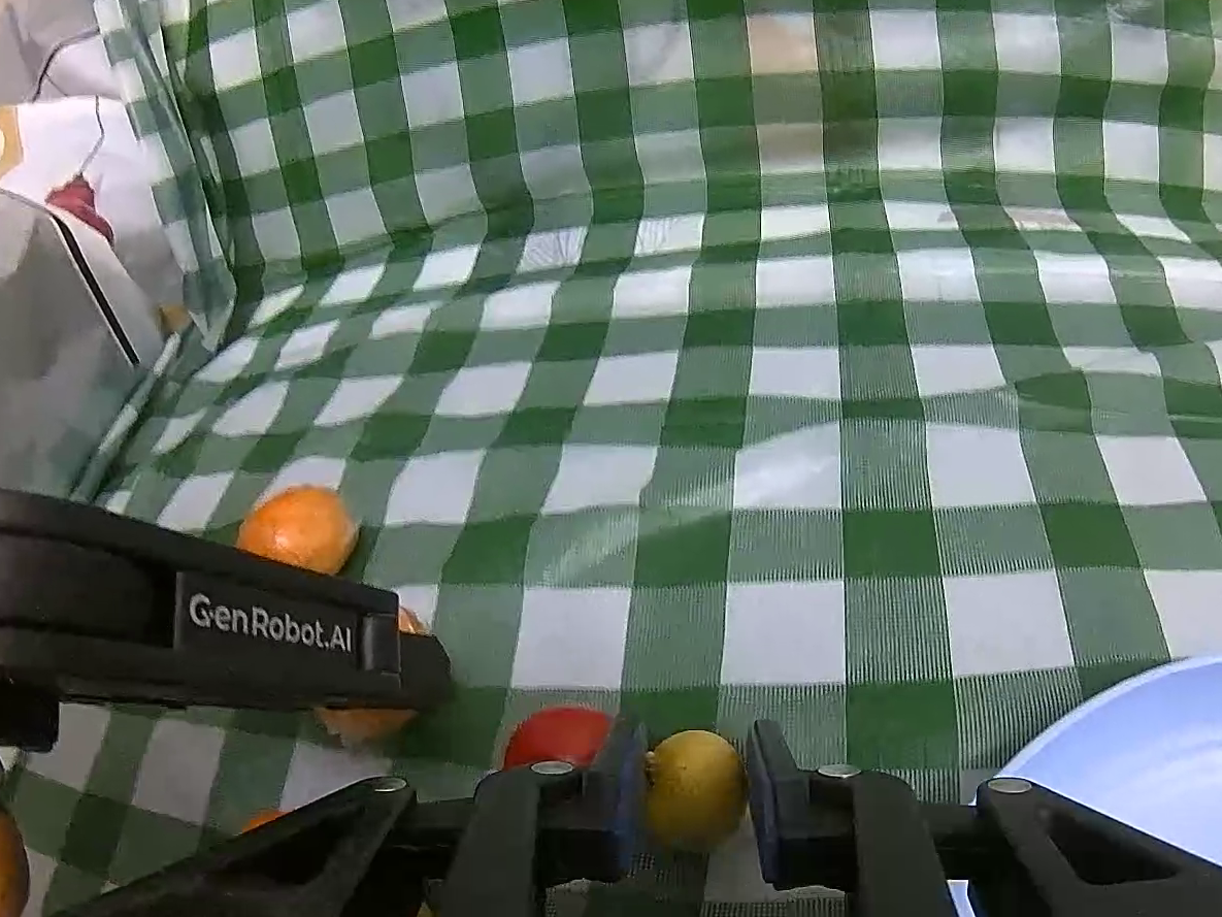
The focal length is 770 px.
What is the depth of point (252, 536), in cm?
21.4
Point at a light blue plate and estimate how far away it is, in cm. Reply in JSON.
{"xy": [1206, 754], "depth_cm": 14.9}
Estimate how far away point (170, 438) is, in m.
0.308
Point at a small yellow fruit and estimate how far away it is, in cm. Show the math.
Pixel: (695, 773)
Edge pixels: (695, 851), (698, 730)
Apparent span = sqrt((698 - 695)^2 + (851 - 730)^2) = 121 px
True span: about 2.2 cm
Depth = focal length * true span / apparent span = 770 * 2.2 / 121 = 14.0 cm
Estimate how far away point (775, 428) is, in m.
0.251
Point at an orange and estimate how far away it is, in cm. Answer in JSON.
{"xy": [305, 526], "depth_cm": 21.8}
